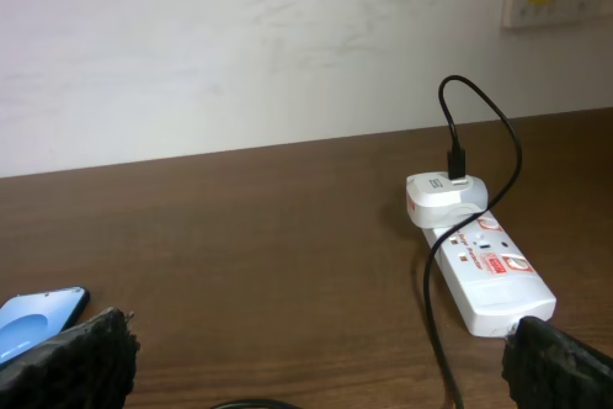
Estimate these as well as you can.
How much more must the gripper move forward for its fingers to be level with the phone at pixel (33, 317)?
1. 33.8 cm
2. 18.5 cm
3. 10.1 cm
2
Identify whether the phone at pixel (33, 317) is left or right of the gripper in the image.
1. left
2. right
1
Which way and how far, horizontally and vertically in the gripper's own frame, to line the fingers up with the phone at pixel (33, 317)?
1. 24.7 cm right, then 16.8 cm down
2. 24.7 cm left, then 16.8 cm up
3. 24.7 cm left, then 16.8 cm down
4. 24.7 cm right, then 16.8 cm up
3
